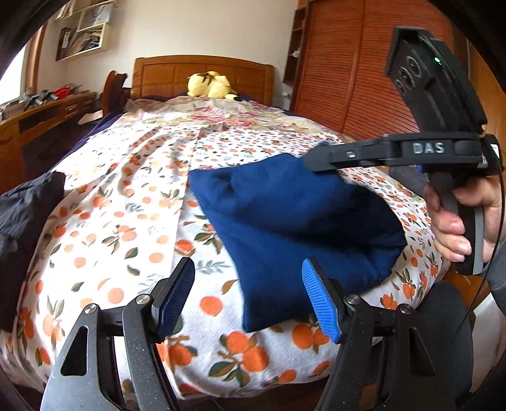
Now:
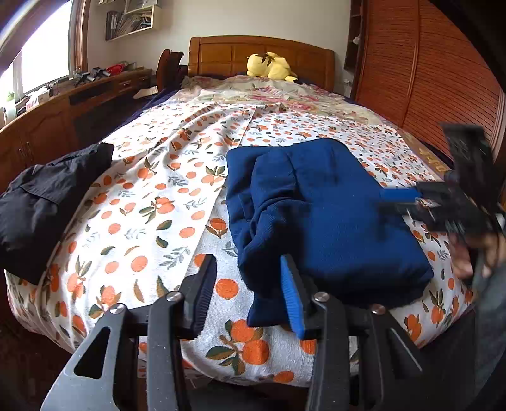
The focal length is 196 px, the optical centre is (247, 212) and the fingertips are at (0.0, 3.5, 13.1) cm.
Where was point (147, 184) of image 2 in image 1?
[104, 213]
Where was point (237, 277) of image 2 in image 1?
[217, 292]
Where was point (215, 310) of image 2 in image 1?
[206, 328]
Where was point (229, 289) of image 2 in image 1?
[213, 306]
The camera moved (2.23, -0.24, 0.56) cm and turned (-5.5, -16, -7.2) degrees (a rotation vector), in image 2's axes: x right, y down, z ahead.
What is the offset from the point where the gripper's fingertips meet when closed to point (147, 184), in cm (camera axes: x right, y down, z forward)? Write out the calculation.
Match in image 1: (104, 213)
Lens distortion: too large to triangulate
Depth ~ 30.2 cm
Right of the camera ~ -17.3 cm
Down from the camera ~ -4.9 cm
Offset = (right, down, depth) - fingertips = (-17.3, -4.9, 30.2) - (0.0, 3.5, 13.1) = (-17.3, -8.4, 17.1) cm
Between the fingers? no
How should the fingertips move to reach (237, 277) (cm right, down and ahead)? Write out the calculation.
Match in image 1: (217, 292)
Lens distortion: too large to triangulate
Depth ~ 17.5 cm
Right of the camera ~ -1.0 cm
Down from the camera ~ 6.1 cm
Offset = (right, down, depth) - fingertips = (-1.0, 6.1, 17.5) - (0.0, 3.5, 13.1) = (-1.0, 2.6, 4.4) cm
Between the fingers? no
